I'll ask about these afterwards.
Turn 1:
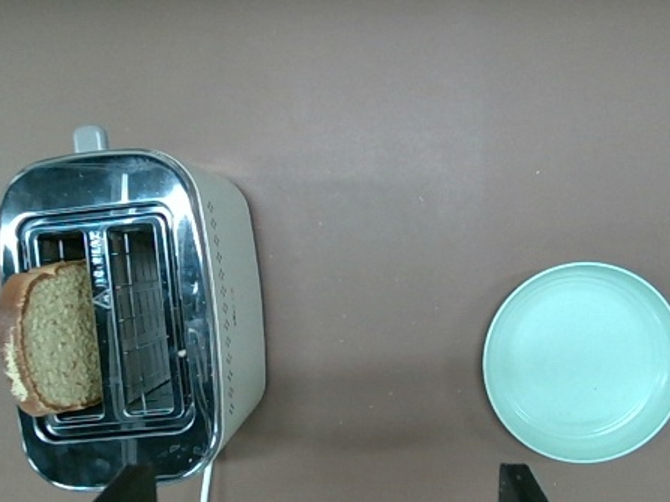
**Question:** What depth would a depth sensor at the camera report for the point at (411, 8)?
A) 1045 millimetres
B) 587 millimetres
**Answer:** B

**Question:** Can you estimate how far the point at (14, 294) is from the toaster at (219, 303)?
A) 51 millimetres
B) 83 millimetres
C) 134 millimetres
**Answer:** C

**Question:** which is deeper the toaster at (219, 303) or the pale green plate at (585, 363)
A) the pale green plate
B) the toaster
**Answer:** A

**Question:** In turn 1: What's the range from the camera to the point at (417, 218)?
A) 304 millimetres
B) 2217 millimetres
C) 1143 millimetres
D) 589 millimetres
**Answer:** D

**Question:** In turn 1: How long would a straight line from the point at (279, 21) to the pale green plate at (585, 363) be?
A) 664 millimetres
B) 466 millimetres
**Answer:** B

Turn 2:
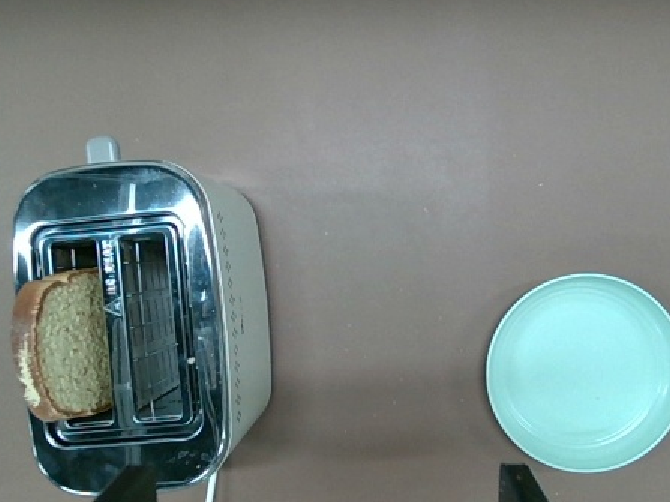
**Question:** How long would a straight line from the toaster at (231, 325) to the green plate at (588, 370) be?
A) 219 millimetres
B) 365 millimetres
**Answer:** B

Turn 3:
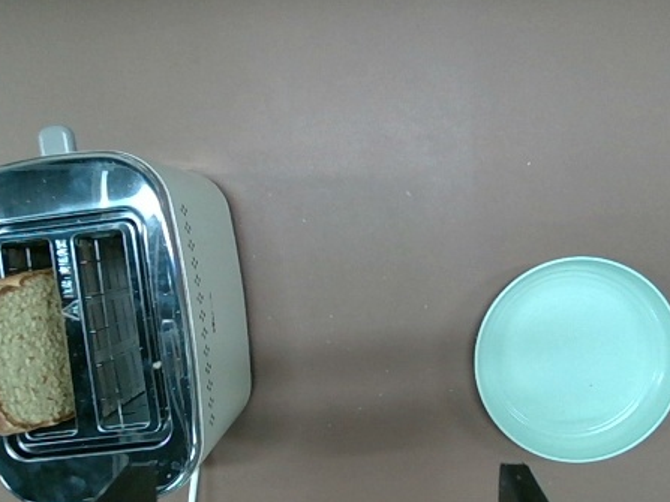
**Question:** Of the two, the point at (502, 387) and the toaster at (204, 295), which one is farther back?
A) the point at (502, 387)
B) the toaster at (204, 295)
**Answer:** A

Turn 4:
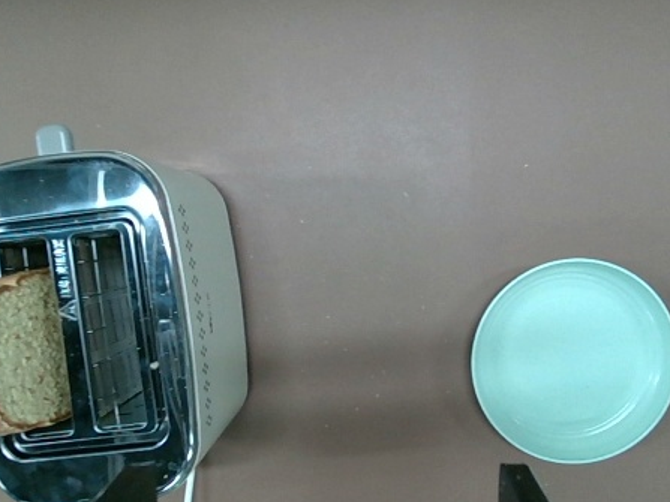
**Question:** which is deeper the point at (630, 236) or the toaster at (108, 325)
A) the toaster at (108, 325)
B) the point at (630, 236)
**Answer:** B

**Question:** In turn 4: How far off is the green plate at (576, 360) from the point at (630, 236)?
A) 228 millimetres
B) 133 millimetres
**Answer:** B

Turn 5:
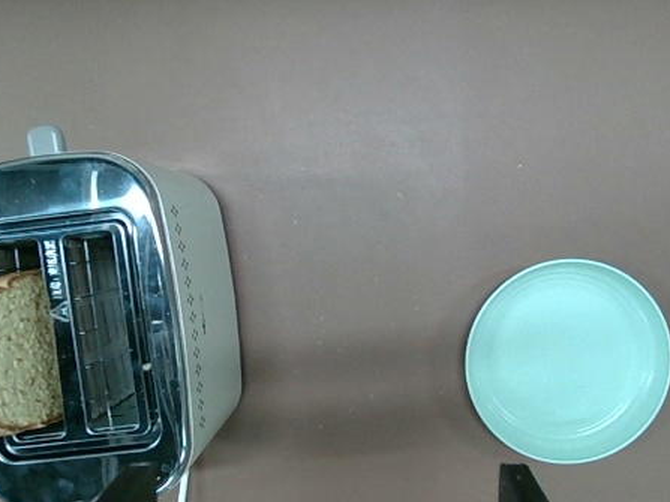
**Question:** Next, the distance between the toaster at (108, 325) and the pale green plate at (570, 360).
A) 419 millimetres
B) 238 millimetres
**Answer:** A

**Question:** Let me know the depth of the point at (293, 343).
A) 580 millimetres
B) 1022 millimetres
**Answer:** A

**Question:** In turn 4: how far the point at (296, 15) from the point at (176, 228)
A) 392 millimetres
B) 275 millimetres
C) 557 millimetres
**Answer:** B

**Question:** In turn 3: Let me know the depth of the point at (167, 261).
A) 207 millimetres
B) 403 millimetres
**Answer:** B

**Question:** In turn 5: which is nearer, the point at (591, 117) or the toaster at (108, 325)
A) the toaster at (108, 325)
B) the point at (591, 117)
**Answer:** A

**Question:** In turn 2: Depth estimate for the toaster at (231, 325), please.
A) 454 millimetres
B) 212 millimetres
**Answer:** A

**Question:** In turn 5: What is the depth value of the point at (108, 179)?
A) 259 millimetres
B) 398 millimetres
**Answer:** B

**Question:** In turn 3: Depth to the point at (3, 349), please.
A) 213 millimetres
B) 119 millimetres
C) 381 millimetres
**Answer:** C

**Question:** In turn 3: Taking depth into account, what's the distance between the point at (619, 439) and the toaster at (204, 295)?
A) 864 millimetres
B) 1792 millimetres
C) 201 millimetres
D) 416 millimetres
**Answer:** D

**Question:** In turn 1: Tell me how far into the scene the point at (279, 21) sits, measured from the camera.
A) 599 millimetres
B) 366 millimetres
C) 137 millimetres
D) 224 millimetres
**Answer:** A

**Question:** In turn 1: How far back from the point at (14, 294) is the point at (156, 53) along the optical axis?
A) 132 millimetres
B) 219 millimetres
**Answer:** B

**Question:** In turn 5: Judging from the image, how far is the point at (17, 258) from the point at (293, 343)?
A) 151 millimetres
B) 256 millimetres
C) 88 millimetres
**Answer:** B

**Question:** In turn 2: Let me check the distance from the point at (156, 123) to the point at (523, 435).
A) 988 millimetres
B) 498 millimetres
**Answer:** B

